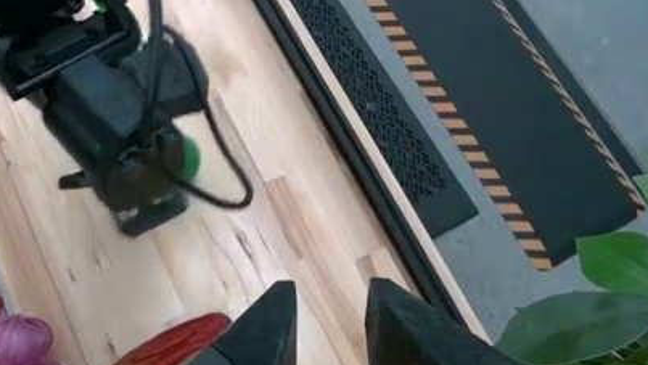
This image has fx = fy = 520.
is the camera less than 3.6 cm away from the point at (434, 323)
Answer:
No.
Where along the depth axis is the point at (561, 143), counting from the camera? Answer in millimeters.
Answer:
About 1791 mm.
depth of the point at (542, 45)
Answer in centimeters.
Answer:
About 196.9 cm.
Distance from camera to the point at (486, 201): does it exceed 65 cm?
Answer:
Yes.
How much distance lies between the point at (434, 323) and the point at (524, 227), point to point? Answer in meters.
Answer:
About 1.643 m.
